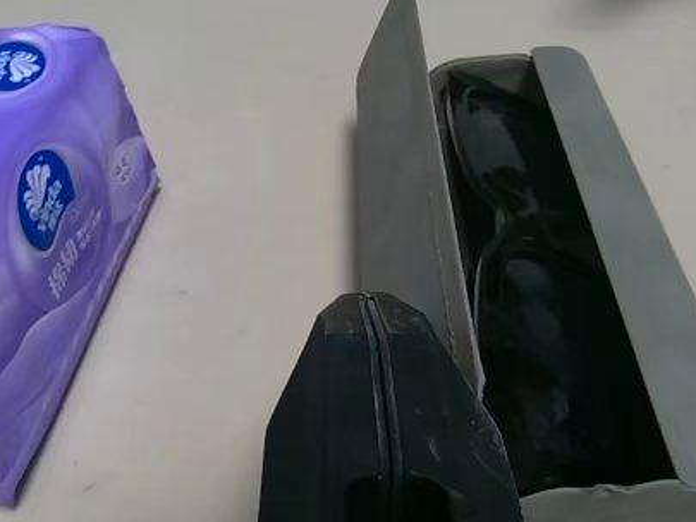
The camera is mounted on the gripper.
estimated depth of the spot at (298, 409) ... 8.8 cm
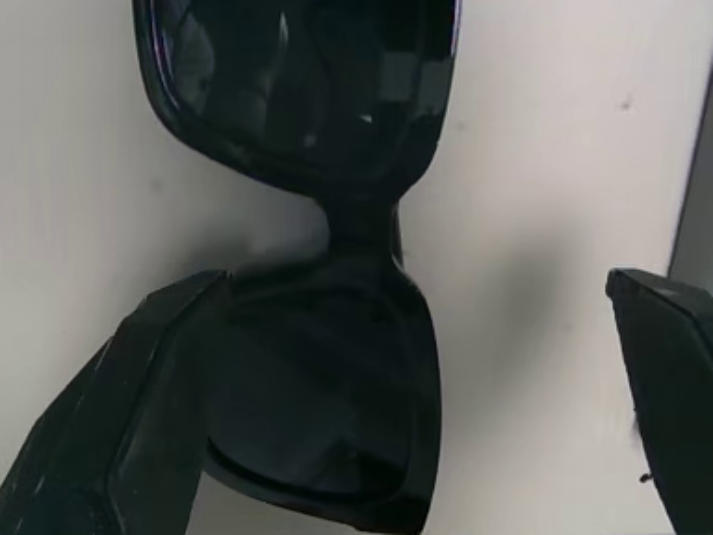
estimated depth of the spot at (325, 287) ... 13.7 cm
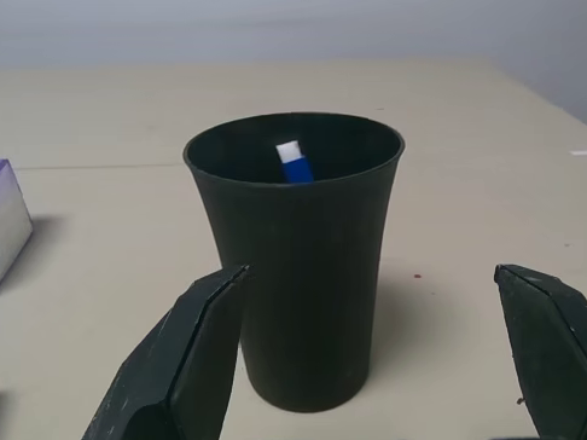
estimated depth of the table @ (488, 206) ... 37.7 cm
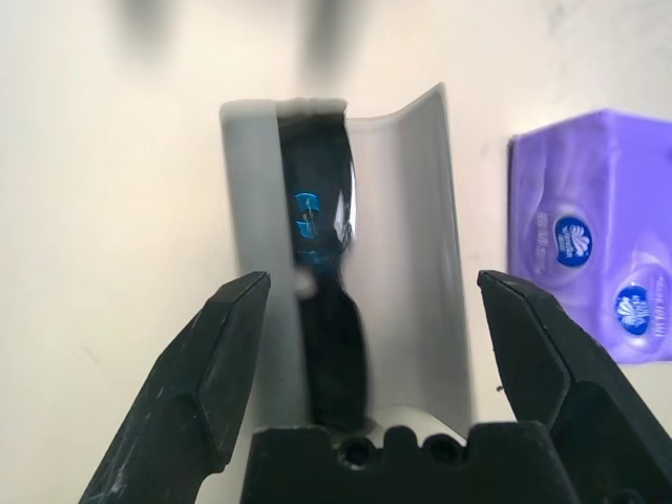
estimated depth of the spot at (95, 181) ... 17.2 cm
